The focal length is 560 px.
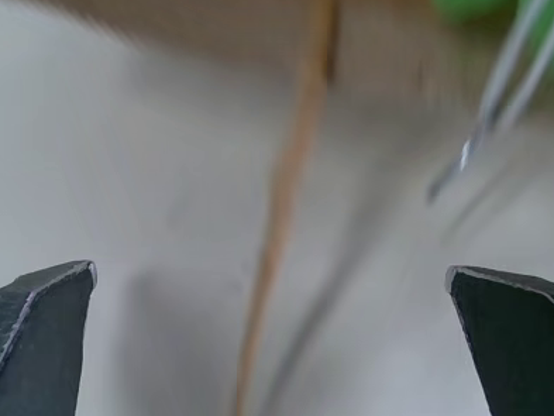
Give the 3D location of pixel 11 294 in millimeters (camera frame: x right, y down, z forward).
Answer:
(-37, 12, 74)

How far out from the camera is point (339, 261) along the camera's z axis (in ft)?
0.410

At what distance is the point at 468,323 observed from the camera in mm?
103

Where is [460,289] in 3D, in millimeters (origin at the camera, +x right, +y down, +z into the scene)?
(34, 15, 107)

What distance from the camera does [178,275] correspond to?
122 millimetres

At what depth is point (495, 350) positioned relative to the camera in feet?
0.306

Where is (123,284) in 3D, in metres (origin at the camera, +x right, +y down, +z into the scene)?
(-0.034, 0.017, 0.120)

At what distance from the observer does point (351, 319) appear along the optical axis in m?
0.120

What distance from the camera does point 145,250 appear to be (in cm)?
12.4

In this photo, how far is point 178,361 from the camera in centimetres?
11.4

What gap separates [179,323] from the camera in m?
0.117

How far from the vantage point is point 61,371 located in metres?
0.078
